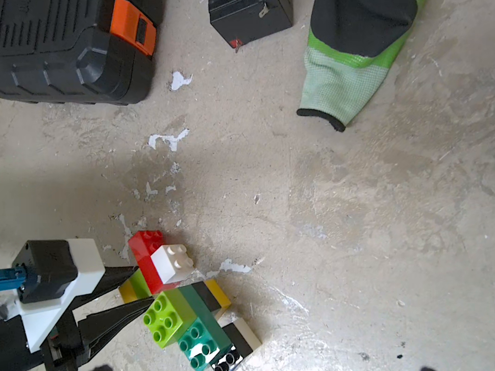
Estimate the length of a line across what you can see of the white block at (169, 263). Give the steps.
Actual span ≈ 3.4 cm
Opposite edges: (156, 270), (187, 255)
Span in pixels = √((187 − 156)² + (270 − 255)²) = 34 px
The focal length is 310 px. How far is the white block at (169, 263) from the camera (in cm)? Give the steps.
Depth = focal length × actual span / span in pixels = 310 × 3.4 / 34 = 31.0 cm
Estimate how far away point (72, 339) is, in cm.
26.2
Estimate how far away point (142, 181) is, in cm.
38.4
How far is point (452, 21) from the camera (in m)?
0.252
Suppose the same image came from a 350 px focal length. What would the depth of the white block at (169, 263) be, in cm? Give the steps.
Depth = focal length × actual span / span in pixels = 350 × 3.4 / 34 = 35.0 cm
